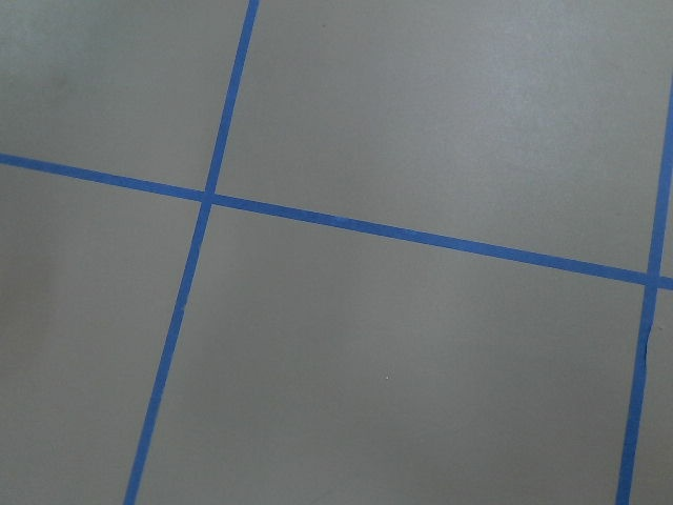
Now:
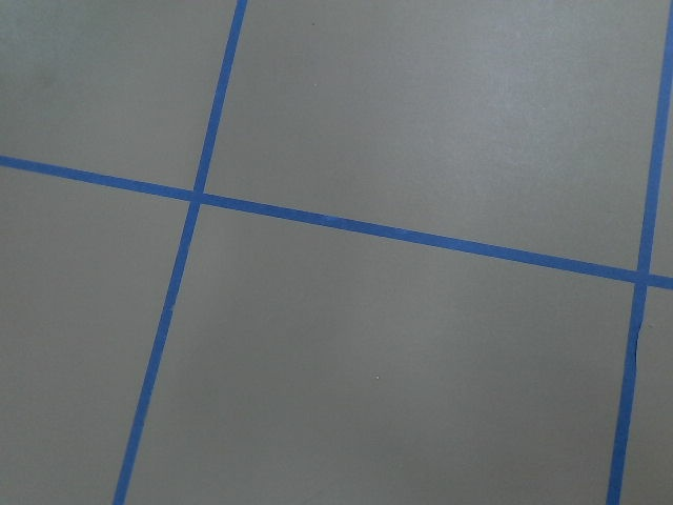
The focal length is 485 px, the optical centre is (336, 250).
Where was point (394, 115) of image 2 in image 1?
[405, 116]
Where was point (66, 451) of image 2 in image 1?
[79, 449]
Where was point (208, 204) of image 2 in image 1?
[219, 205]
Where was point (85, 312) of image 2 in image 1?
[98, 311]
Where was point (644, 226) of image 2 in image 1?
[654, 228]
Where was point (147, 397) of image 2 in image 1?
[159, 395]
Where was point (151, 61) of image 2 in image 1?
[164, 63]
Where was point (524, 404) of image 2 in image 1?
[533, 405]
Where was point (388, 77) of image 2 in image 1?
[398, 79]
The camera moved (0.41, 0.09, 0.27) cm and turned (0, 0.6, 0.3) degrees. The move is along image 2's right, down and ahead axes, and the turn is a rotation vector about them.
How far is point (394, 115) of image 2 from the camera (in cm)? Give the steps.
Match in image 1: (405, 116)
Lens distortion: small
Without the rotation = (405, 116) rotated by (0, -0.6, -0.3) degrees = (399, 116)
Disparity in x = 399 - 394 = 5 px, too small to triangulate
Estimated depth ≈ 44.4 cm
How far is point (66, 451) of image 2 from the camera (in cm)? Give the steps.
Match in image 1: (79, 449)
Lens distortion: small
Without the rotation = (79, 449) rotated by (0, -0.6, -0.3) degrees = (74, 451)
Disparity in x = 74 - 66 = 8 px, too small to triangulate
Estimated depth ≈ 42.3 cm
